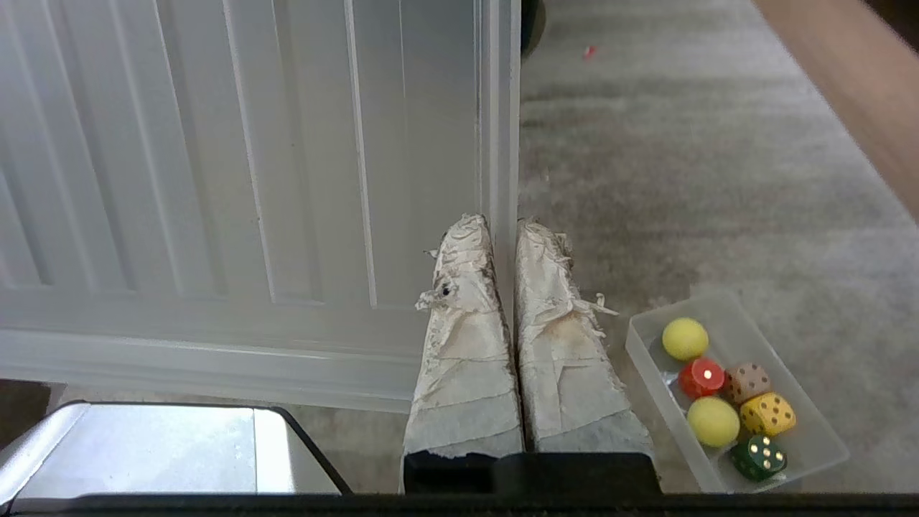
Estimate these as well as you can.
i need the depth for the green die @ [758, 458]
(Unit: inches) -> I'd say 24.0 in.
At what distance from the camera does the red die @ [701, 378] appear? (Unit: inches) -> I'd say 26.2 in.
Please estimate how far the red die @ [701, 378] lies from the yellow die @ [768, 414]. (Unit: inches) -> Around 3.7 in.
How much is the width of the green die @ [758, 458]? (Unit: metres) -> 0.061 m wide.
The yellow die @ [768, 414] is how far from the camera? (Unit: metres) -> Looks like 0.633 m.
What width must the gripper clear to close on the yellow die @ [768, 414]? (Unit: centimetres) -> Around 6.7 cm, I'd say.
